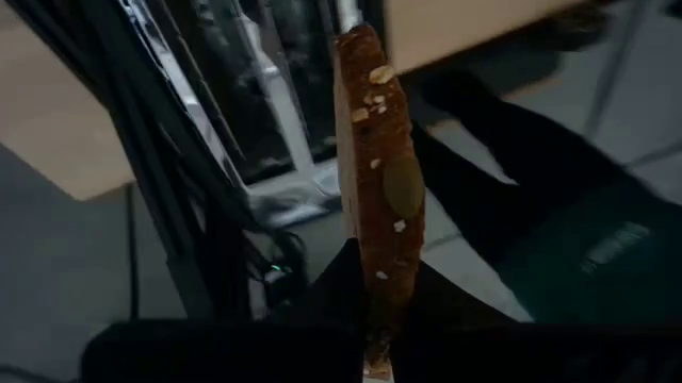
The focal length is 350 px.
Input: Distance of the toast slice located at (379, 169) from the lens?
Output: ~2.7 in.
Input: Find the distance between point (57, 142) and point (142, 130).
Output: ~8.4 in.
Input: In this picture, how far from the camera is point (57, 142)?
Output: ~14.0 in.
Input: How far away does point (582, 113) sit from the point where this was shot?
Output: ~73.8 in.
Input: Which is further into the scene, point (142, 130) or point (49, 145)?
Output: Point (49, 145).
